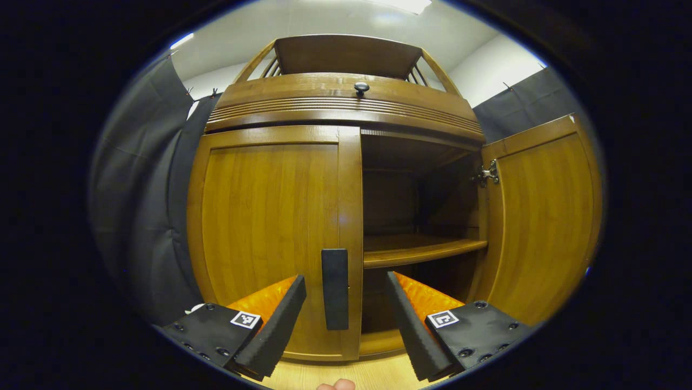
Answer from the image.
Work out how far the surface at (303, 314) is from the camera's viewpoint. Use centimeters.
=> 20.6 centimeters
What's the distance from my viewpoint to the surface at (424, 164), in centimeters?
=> 42.4 centimeters
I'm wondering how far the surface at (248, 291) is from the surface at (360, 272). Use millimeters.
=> 177 millimeters
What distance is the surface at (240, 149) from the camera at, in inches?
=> 8.7 inches
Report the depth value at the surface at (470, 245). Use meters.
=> 0.260 meters
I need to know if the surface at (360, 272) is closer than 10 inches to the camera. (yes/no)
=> yes
